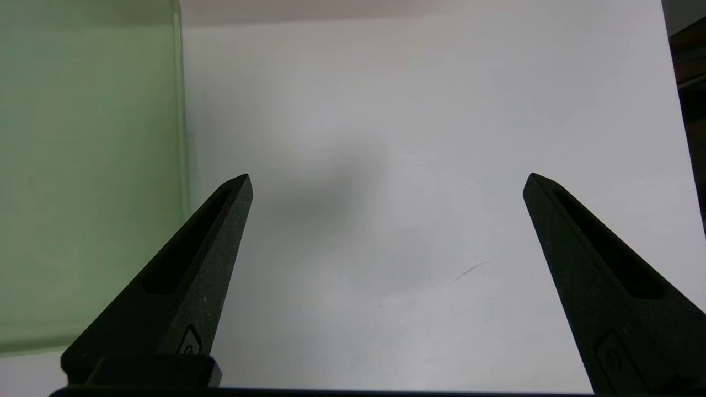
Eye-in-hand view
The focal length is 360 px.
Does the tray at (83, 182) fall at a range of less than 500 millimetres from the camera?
yes
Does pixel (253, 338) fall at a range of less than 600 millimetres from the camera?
yes
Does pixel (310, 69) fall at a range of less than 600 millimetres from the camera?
yes
